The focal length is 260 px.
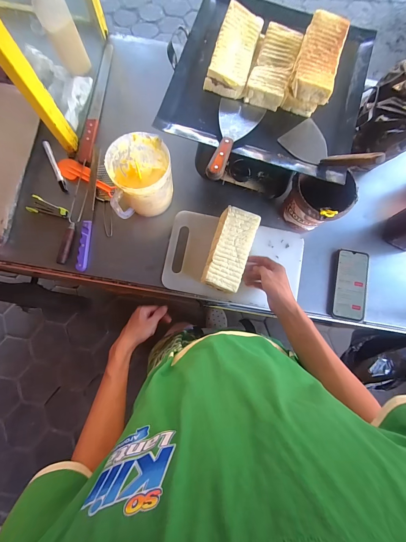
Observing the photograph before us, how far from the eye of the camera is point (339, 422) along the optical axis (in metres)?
0.234

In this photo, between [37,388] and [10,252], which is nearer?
[10,252]

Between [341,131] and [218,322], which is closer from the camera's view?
[341,131]

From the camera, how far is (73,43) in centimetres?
61.3

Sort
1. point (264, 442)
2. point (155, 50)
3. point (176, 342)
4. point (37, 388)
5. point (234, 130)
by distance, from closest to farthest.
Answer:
1. point (264, 442)
2. point (234, 130)
3. point (176, 342)
4. point (155, 50)
5. point (37, 388)

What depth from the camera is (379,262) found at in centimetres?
62.5

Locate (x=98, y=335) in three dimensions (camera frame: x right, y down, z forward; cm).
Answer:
(-58.9, 36.6, 144.7)

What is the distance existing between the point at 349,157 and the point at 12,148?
77.7 cm

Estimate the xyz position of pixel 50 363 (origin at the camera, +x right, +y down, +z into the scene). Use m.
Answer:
(-0.770, 0.466, 1.290)

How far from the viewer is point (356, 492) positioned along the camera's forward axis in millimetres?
170

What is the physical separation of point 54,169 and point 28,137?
12.5 centimetres

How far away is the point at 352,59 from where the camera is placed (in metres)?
0.573

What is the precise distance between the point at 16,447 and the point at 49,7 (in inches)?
66.87

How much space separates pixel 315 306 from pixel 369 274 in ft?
0.485

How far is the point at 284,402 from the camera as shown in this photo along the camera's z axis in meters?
0.256

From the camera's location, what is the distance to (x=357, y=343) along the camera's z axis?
832mm

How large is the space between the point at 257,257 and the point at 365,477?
44.1cm

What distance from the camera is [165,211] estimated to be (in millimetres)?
639

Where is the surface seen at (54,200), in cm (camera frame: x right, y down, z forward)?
(-36.8, -17.4, 63.3)

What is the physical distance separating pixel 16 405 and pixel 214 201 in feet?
4.565

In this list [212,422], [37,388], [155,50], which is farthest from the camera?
[37,388]

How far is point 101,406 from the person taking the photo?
1.448 feet
